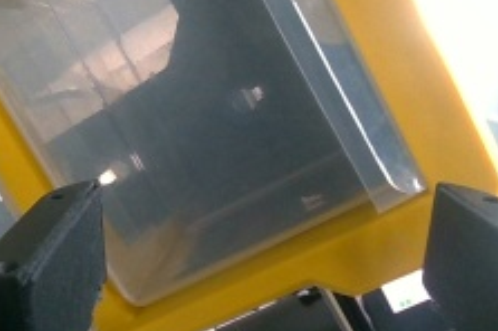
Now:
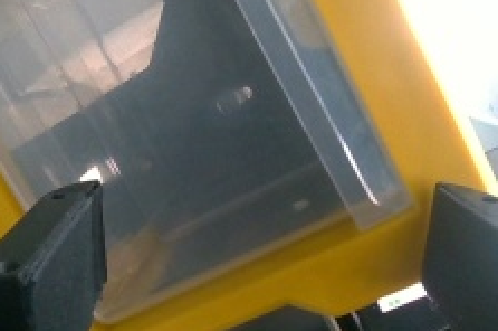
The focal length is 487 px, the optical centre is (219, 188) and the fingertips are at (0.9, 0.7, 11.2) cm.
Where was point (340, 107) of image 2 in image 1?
[359, 98]
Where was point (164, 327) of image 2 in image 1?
[190, 309]
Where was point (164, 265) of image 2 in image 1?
[187, 252]
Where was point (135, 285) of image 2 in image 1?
[161, 271]
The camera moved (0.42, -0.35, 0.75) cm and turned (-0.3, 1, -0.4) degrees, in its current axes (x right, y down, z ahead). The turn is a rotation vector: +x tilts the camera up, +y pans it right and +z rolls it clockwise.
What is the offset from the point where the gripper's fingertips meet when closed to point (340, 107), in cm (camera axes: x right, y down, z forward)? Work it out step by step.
Match in image 1: (359, 98)
Lens distortion: small
With the camera's turn undone = (359, 98) rotated by (0.3, -1, 0.4) degrees = (351, 97)
Shift in x = 351 - 340 = 11 px
Pixels from centre = 351 - 219 = 132 px
Depth = (focal length × move right - pixels from centre × move ahead) / shift = (487 × 0.42 - 132 × 0.75) / 11 = (204.54 - 99) / 11 = 105.54 / 11 = 9.6 cm
Right of the camera = (x - centre x) × depth / focal length = (340 - 219) × 9.6 / 487 = 2.4 cm
Down from the camera = (y - centre y) × depth / focal length = (107 - 188) × 9.6 / 487 = -1.6 cm
From the fingertips = (right, down, depth) - fingertips = (2.4, -1.6, 9.6) - (0.9, 0.7, 11.2) = (1.5, -2.3, -1.6) cm
Between the fingers? no
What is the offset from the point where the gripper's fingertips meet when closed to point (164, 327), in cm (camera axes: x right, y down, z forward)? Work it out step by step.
Match in image 1: (190, 309)
Lens distortion: small
With the camera's turn undone = (190, 309) rotated by (0.3, -1, 0.4) degrees = (181, 306)
Shift in y = 306 - 327 = -21 px
Pixels from centre = 306 - 188 = 118 px
Depth = (focal length × move down - pixels from centre × move ahead) / shift = (487 × (-0.35) - 118 × 0.75) / (-21) = (-170.45 - 88.5) / (-21) = -258.95 / (-21) = 12.3 cm
Right of the camera = (x - centre x) × depth / focal length = (164 - 219) × 12.3 / 487 = -1.4 cm
Down from the camera = (y - centre y) × depth / focal length = (327 - 188) × 12.3 / 487 = 3.5 cm
From the fingertips = (right, down, depth) - fingertips = (-1.4, 3.5, 12.3) - (0.9, 0.7, 11.2) = (-2.3, 2.8, 1.1) cm
Between the fingers? no
